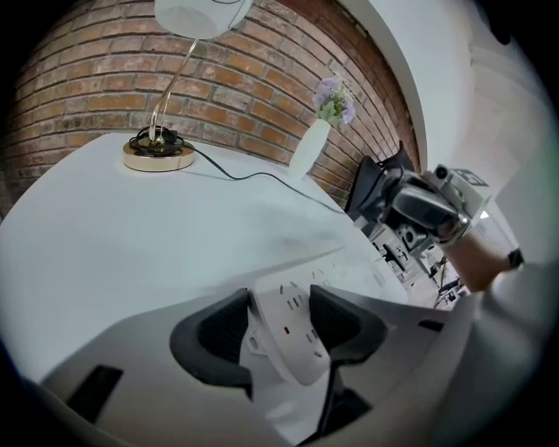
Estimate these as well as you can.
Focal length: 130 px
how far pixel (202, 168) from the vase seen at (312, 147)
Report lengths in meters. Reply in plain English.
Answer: As the crow flies, pixel (202, 168) to the vase seen at (312, 147) is 0.319 m.
